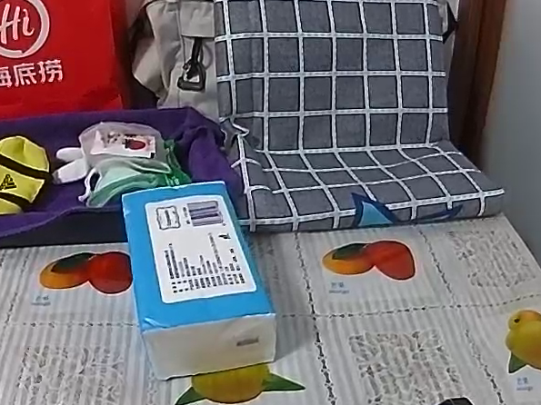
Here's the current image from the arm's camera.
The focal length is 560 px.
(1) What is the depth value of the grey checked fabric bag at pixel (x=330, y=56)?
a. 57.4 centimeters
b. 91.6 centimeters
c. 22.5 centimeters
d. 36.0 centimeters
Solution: a.
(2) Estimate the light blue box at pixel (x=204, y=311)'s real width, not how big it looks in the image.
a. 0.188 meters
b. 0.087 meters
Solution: b.
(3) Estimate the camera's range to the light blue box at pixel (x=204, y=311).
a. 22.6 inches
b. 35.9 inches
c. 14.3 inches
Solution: c.
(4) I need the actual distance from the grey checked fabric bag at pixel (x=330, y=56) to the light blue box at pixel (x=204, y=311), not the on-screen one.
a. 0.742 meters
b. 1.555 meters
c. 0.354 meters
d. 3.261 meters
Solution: c.
